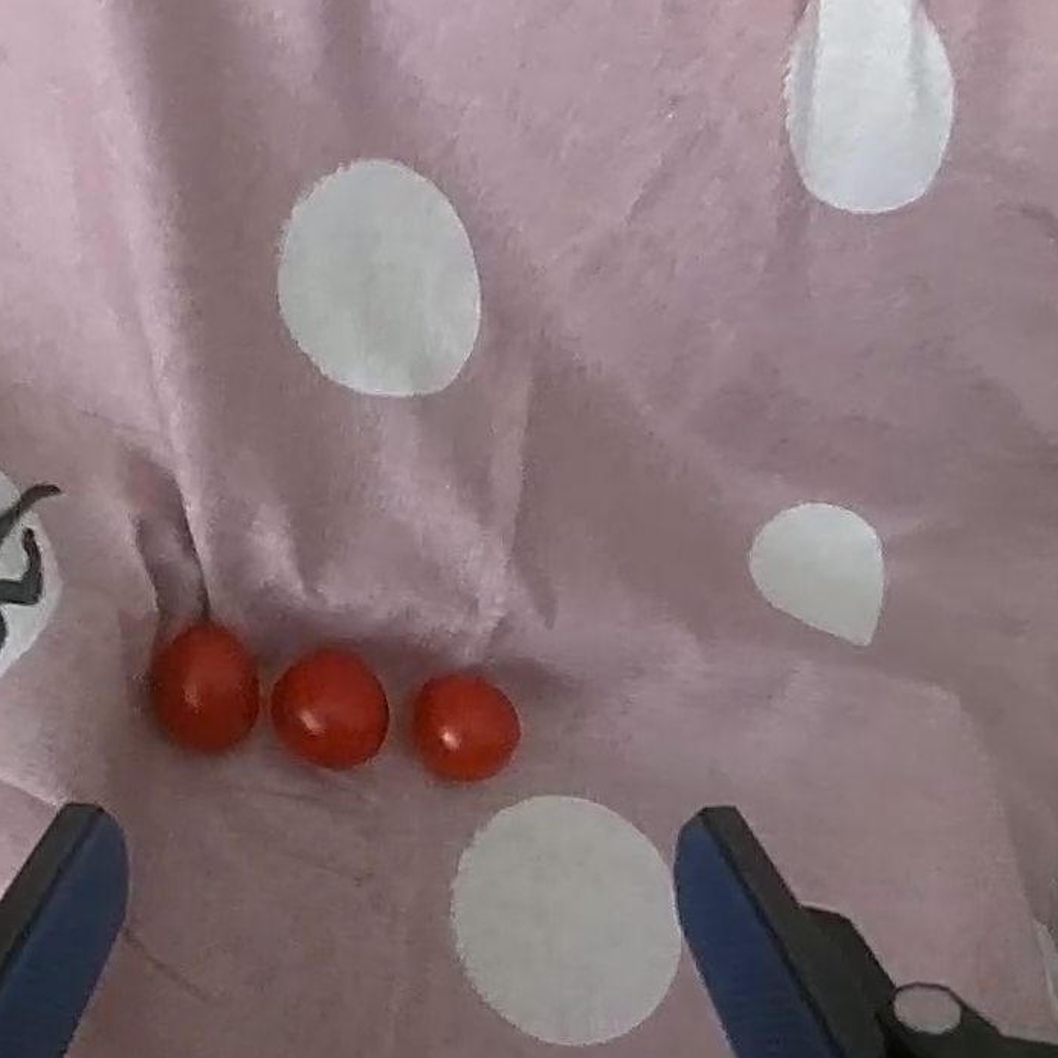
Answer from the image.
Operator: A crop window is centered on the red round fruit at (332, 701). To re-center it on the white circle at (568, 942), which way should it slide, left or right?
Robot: Right.
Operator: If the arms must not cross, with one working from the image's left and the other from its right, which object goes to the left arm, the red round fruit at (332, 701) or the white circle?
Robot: The red round fruit.
